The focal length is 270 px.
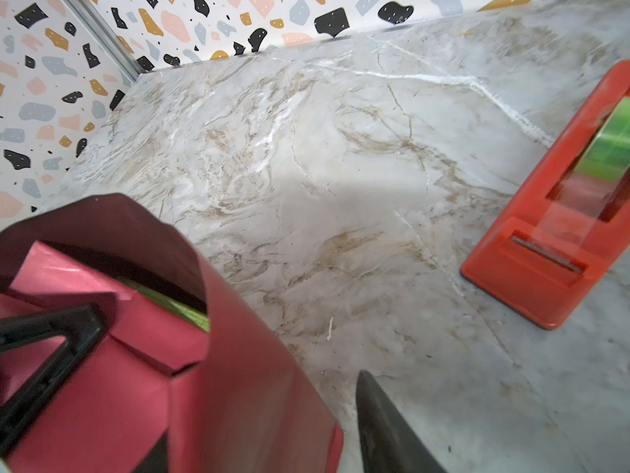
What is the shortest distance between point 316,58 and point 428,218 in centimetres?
31.0

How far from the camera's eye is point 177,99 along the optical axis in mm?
489

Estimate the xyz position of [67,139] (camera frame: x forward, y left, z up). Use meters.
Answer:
(0.539, 0.560, 0.206)

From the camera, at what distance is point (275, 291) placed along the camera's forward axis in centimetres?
25.4

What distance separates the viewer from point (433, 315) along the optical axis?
0.211m

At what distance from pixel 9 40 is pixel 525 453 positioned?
88.2 cm

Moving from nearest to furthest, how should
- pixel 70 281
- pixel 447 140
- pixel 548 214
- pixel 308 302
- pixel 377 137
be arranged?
pixel 70 281, pixel 548 214, pixel 308 302, pixel 447 140, pixel 377 137

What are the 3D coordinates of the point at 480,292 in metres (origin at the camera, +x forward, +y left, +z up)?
(0.210, -0.121, -0.039)

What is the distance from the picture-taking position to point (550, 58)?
0.290m

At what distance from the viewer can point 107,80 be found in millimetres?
594

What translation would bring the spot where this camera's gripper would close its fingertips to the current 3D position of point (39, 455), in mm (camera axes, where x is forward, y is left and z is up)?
(5, 104, -36)

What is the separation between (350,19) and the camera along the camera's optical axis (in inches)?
17.07

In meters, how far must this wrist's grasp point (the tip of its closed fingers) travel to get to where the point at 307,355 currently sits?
0.133

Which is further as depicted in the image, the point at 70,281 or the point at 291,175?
the point at 291,175

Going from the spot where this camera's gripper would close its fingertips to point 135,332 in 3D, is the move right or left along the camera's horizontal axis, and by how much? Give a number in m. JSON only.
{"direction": "left", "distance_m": 0.076}

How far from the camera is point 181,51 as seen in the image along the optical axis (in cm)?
56.4

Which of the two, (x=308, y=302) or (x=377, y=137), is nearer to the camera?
(x=308, y=302)

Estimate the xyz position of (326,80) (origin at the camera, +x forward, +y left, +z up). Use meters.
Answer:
(0.380, -0.015, 0.210)

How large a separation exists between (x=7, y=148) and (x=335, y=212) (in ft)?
2.181

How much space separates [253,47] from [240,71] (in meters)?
0.090

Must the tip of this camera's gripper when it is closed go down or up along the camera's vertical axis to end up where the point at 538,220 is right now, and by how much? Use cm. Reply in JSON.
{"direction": "up", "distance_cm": 5.8}

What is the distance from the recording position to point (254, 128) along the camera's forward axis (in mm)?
377

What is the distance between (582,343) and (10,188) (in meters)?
0.841

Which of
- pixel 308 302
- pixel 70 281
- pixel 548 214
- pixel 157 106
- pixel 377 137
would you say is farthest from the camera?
pixel 157 106

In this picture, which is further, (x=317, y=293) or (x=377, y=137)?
(x=377, y=137)

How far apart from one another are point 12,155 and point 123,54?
32.6 cm

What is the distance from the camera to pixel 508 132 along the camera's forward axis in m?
0.265
